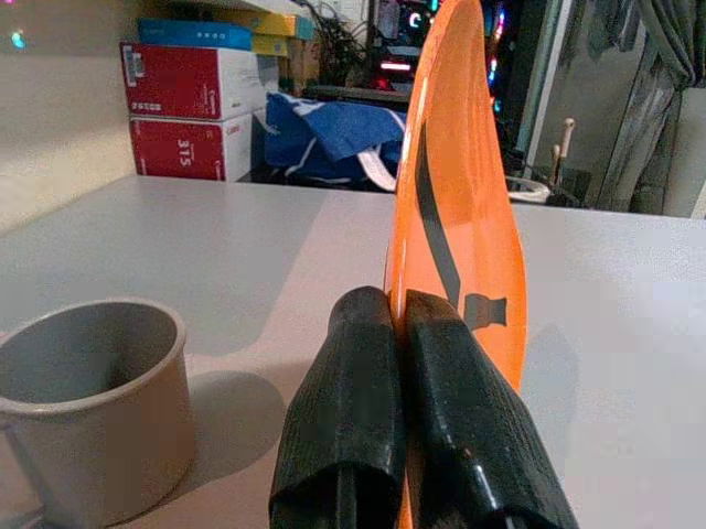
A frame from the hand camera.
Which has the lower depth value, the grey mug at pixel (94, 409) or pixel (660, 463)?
grey mug at pixel (94, 409)
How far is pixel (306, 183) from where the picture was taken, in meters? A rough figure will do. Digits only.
0.83
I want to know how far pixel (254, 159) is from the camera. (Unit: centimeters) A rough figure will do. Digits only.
87
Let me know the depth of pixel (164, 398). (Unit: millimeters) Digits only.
204
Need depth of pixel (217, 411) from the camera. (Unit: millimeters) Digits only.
278
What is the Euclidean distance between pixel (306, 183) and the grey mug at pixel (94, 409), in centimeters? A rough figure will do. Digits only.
69
